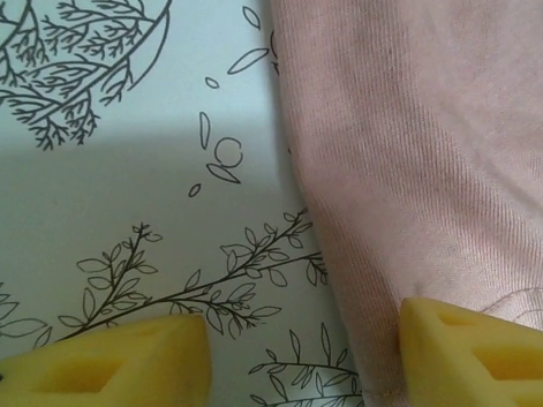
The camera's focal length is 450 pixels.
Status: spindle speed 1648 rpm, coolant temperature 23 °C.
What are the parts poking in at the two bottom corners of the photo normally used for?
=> Gripping and holding things
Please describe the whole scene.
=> A pink, finely ribbed cloth covers much of the right side of a pale surface printed with dark outlines of leaves and branches. Two yellow gripper fingers with openings in them reach in from the bottom corners.
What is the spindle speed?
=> The spindle speed is 1648 rpm.
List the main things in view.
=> Pink cloth, leaf-patterned pale surface, yellow gripper fingers
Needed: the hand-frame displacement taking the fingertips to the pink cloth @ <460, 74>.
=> Right by 0.037 m, up by 0.044 m and forward by 0.032 m
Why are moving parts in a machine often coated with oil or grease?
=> Oil or grease reduces friction and wear between the parts.
